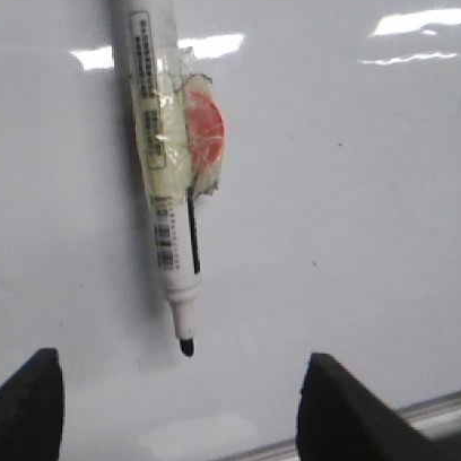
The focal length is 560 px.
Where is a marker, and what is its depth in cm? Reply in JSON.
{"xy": [146, 2], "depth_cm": 15.7}
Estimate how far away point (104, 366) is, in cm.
20.3
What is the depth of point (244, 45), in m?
0.19
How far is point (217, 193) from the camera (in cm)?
19.7
